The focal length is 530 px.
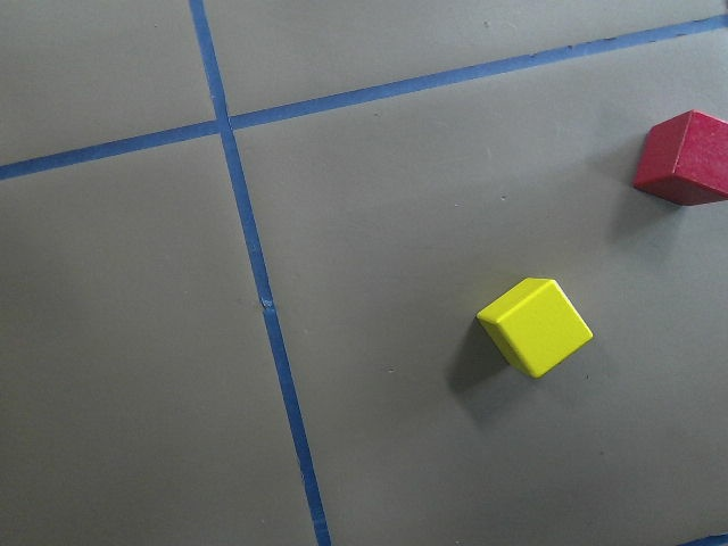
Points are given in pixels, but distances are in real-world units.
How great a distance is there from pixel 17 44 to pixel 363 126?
0.249 metres

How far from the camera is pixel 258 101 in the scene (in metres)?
0.382

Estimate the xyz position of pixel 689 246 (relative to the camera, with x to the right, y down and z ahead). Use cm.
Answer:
(25.1, -2.3, 40.7)

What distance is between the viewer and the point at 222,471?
38.3 cm

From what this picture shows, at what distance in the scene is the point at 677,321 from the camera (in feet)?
1.336

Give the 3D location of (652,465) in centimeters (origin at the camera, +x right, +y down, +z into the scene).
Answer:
(22.2, 14.7, 40.7)

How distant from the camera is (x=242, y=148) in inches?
15.03

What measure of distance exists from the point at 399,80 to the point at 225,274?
0.191 metres

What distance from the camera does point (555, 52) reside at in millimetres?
397

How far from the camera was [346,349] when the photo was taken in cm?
38.9

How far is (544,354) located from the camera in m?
0.350

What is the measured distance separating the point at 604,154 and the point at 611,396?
185 millimetres

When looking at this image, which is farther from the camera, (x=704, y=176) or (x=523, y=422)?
(x=523, y=422)

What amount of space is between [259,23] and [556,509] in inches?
16.66

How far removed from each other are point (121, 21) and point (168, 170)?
0.362 feet

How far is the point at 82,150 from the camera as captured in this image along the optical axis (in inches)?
14.69

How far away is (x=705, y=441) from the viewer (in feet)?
1.345

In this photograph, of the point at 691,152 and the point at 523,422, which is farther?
the point at 523,422

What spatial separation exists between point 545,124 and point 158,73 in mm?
285

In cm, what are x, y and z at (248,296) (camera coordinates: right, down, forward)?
(-8.4, 1.5, 38.3)
